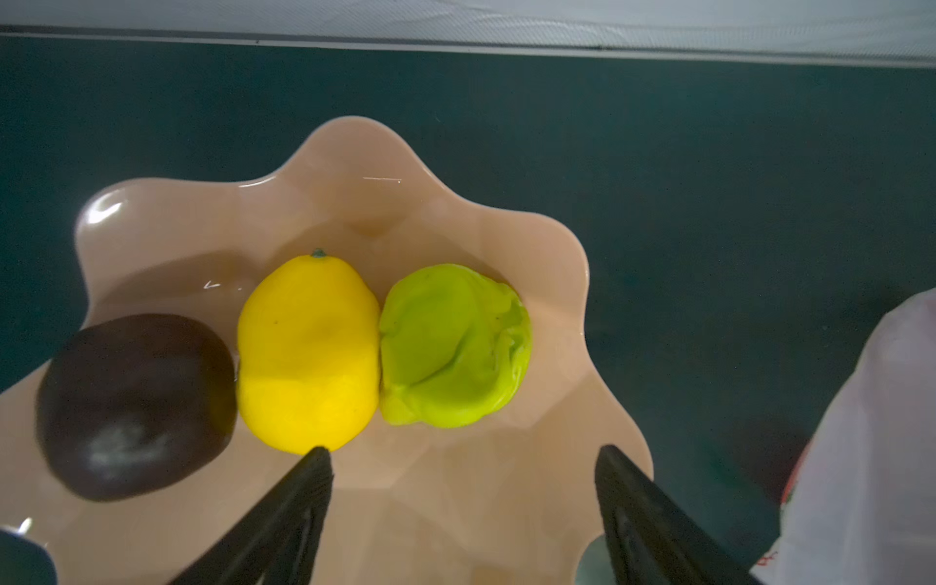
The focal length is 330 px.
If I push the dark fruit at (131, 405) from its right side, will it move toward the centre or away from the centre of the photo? away from the centre
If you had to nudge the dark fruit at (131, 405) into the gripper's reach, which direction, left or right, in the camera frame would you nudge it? right
